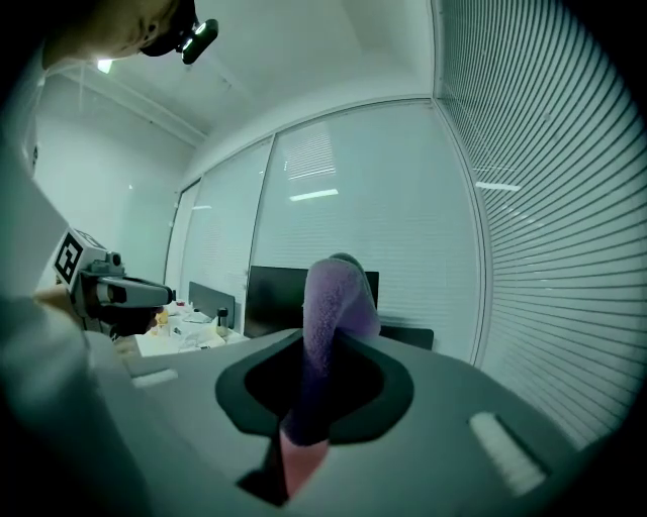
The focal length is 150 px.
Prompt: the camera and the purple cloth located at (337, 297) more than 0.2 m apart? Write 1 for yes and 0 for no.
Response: 0

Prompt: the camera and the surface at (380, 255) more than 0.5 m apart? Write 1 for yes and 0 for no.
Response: 1

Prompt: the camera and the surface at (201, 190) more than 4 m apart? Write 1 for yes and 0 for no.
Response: 0

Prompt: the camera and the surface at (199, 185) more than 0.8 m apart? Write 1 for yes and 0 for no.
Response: 1

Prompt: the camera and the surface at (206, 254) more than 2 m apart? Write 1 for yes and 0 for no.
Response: 0

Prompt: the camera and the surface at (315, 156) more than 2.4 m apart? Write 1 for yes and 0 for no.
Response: 0

